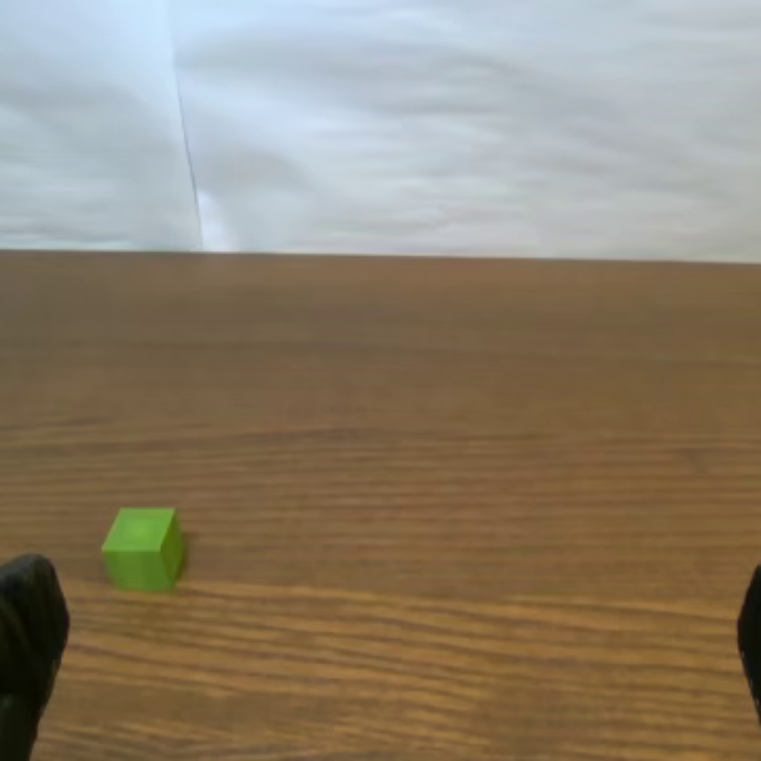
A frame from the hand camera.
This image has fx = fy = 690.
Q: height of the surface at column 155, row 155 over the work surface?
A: Approx. 9.0cm
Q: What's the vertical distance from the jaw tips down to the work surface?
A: Approx. 17.1cm
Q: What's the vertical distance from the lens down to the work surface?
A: Approx. 25.1cm
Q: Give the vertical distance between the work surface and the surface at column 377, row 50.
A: Approx. 17.4cm
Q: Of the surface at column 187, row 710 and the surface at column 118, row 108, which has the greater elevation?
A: The surface at column 118, row 108
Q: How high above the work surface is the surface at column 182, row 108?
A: Approx. 13.0cm
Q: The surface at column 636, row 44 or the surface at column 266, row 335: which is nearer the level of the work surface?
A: The surface at column 266, row 335
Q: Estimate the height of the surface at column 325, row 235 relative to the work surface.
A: Approx. 1.9cm
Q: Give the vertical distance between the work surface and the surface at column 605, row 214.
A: Approx. 4.3cm
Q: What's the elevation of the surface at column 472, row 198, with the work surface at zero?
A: Approx. 5.6cm
